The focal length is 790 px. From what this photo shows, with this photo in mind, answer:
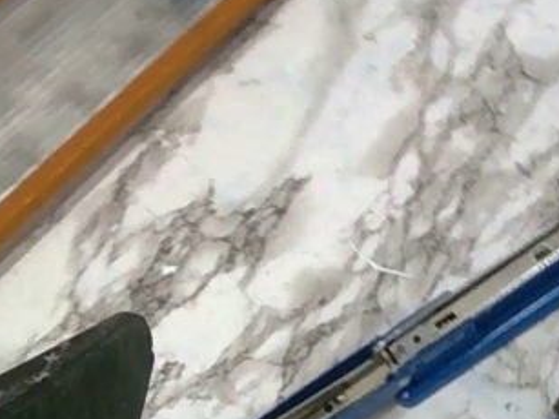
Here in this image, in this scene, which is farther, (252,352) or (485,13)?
(485,13)

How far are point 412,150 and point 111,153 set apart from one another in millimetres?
184

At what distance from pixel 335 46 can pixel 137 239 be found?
0.166 m

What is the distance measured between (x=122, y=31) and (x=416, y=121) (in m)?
0.216

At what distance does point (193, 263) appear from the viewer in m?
0.441

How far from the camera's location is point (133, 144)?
0.498m

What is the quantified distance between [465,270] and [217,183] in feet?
0.507

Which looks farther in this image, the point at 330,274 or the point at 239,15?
the point at 239,15

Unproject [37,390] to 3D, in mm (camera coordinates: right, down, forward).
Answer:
(-31, 24, 109)

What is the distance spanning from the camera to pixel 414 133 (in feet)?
1.450

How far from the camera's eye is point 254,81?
497 mm

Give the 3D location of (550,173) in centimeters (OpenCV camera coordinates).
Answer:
(14.4, -1.9, 40.3)

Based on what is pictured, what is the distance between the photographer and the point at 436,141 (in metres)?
0.435

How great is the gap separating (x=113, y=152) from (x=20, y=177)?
2.29 inches

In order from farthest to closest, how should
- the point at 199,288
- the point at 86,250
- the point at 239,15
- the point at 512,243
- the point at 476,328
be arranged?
the point at 239,15
the point at 86,250
the point at 199,288
the point at 512,243
the point at 476,328

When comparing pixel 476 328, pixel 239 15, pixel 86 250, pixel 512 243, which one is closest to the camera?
pixel 476 328

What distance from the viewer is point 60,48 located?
0.556 meters

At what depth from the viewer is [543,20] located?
0.456 m

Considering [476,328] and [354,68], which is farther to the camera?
[354,68]

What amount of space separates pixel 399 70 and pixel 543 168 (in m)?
0.111

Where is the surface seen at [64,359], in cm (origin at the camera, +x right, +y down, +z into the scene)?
(-3.1, 2.2, 12.1)

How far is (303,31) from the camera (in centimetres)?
50.6

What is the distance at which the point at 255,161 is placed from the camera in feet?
1.523
